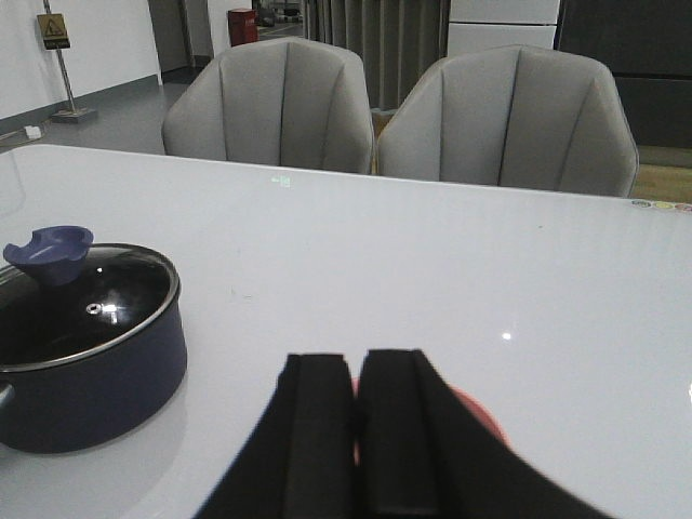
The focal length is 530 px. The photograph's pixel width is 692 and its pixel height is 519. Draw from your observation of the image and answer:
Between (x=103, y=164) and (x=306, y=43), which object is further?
(x=306, y=43)

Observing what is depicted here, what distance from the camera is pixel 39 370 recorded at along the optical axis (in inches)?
13.36

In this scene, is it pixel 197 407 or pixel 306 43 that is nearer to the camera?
pixel 197 407

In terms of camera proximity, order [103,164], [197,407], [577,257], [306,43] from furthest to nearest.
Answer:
[306,43], [103,164], [577,257], [197,407]

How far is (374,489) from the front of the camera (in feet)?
0.257

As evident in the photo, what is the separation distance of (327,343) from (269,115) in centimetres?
78.3

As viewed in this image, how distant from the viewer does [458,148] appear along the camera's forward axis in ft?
3.408

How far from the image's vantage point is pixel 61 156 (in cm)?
99.3

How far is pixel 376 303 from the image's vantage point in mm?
547

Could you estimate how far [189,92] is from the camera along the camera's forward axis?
1131 mm

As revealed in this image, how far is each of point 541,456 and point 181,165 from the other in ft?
2.501

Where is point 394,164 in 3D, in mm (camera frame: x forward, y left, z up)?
(1015, -85, 160)

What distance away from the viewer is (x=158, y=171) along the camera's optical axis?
2.986 feet

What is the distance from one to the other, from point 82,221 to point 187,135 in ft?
1.411

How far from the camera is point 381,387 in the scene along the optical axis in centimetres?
10.2

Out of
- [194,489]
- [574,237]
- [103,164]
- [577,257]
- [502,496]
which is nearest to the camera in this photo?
[502,496]

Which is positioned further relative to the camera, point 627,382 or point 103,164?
point 103,164

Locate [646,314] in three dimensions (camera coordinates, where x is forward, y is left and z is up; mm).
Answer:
(517, -286, -64)

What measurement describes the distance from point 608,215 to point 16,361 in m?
0.670

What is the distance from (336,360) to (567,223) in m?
0.647

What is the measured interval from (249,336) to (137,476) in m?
0.159

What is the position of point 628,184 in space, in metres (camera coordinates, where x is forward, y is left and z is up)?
(0.849, -0.443, 0.102)

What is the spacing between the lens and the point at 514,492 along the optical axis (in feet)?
0.228
